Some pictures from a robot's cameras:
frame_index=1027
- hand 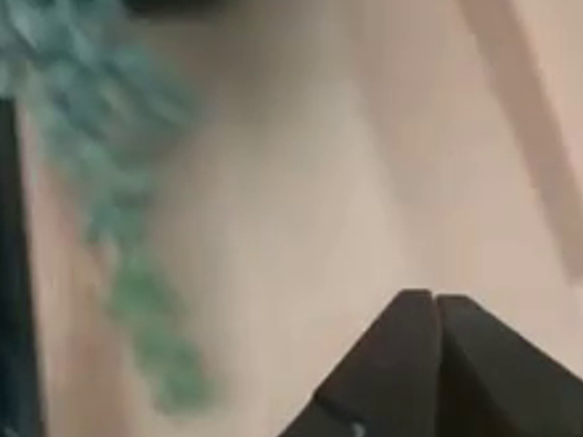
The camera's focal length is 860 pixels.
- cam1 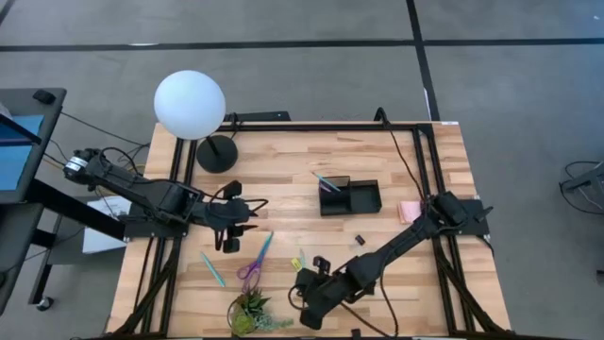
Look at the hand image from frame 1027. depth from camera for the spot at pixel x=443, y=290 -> The estimated depth of the spot at pixel x=443, y=290 from the camera is 7.7 inches.
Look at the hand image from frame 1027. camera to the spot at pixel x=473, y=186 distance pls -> The camera sees the spot at pixel x=473, y=186 at a depth of 7.9 inches.
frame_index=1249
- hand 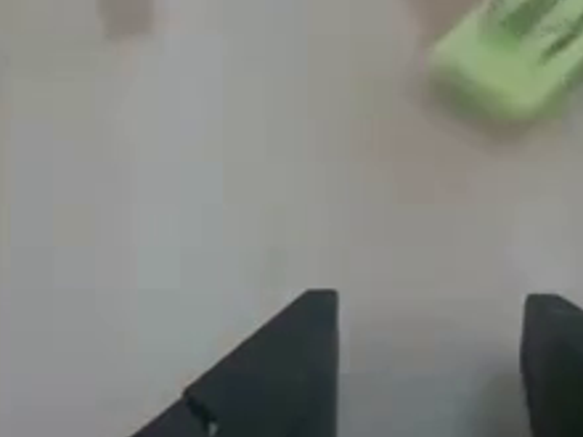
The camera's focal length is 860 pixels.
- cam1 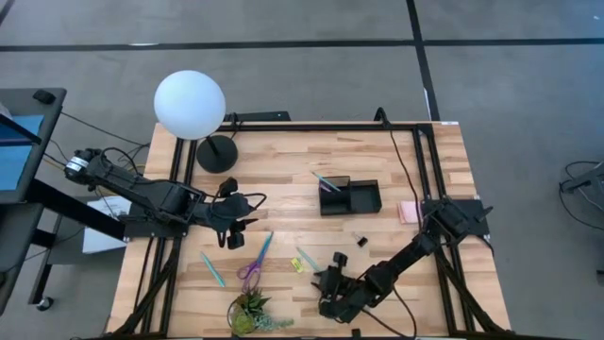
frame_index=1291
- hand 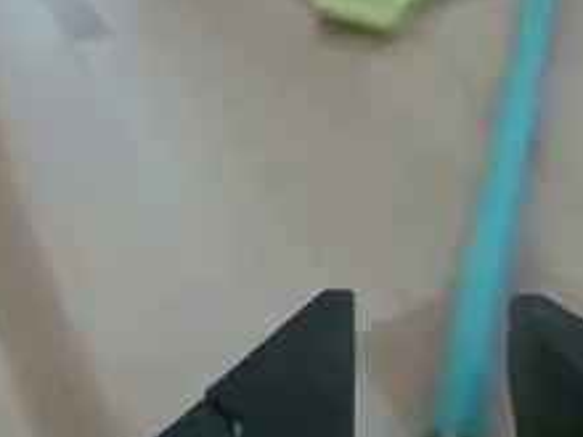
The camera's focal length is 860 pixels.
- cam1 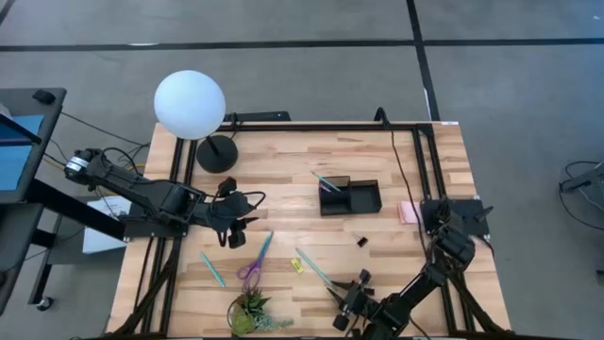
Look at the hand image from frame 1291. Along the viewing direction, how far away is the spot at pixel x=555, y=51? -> Measured from the camera, the spot at pixel x=555, y=51 is 7.5 inches away.
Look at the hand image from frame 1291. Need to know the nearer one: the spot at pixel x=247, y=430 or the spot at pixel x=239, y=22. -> Weighing the spot at pixel x=247, y=430 against the spot at pixel x=239, y=22 for camera distance, the nearer is the spot at pixel x=247, y=430.
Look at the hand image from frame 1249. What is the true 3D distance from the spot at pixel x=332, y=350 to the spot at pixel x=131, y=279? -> Measured point to point, the spot at pixel x=332, y=350 and the spot at pixel x=131, y=279 are 1.5 inches apart.
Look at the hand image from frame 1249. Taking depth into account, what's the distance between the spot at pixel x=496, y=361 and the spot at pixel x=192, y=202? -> The straight-line distance between the spot at pixel x=496, y=361 and the spot at pixel x=192, y=202 is 2.0 inches.
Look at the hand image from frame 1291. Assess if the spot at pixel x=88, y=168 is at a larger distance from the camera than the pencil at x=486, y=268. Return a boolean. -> true
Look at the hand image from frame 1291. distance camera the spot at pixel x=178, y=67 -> In camera coordinates, the spot at pixel x=178, y=67 has a depth of 7.3 inches.
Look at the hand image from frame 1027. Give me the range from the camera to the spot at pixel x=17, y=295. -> Looking through the camera, the spot at pixel x=17, y=295 is about 9.4 inches away.
